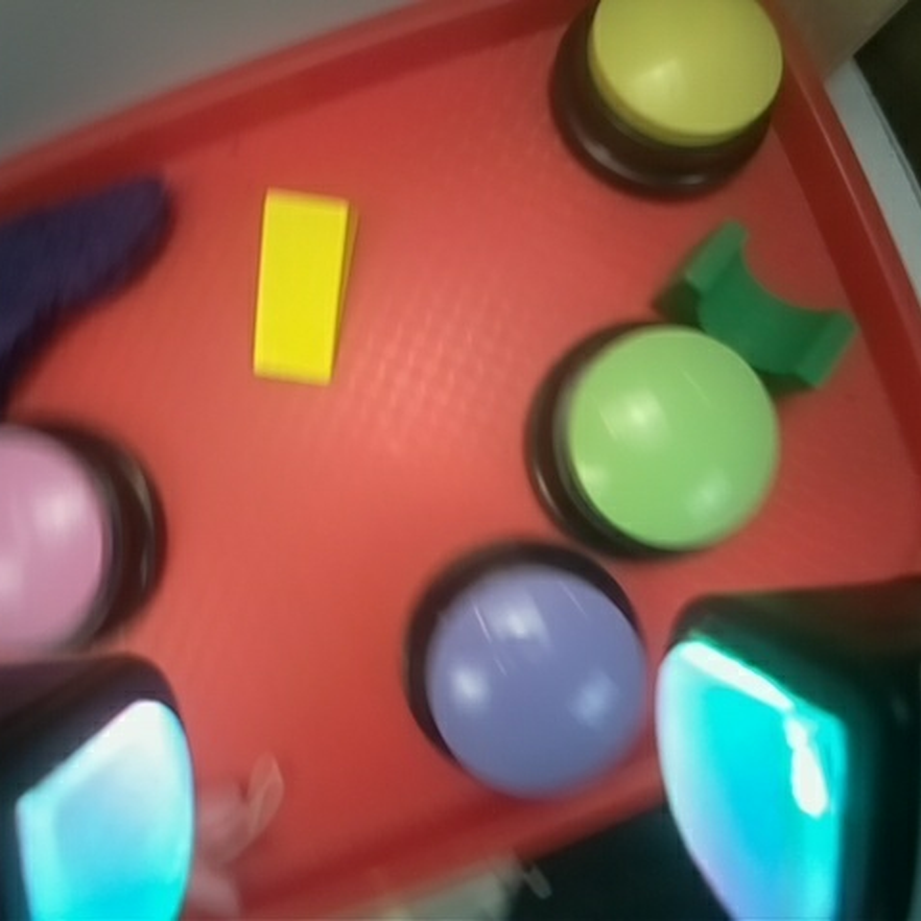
More than 7 centimetres wide: is that true of the small yellow wedge block? Yes or no?
Answer:
no
Measure the small yellow wedge block for me, longest side. [cm] Leave out the unit.
Answer:
6.4
From this vantage point, how far off is the small yellow wedge block (cm)? Leave out the unit.
Answer:
22.1
Camera distance of the yellow button (cm)? Leave out the unit.
Answer:
20.6
